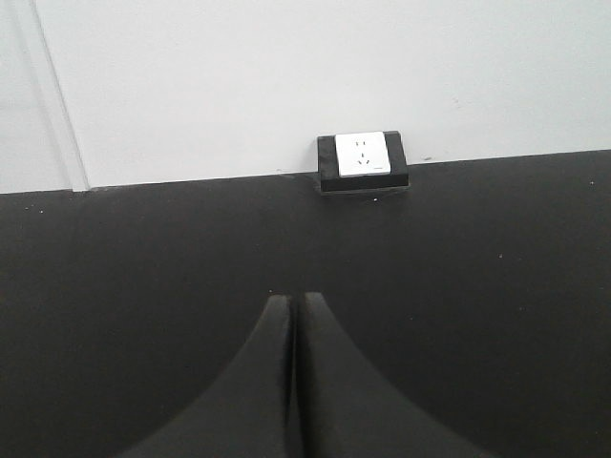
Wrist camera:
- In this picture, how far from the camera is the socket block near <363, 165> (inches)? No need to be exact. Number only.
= 31
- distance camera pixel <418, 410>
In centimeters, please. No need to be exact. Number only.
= 7
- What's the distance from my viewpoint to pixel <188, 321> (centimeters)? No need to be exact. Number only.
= 52
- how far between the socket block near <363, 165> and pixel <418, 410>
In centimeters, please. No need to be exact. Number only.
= 72
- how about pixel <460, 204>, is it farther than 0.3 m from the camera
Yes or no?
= yes
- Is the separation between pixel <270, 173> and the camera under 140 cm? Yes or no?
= yes
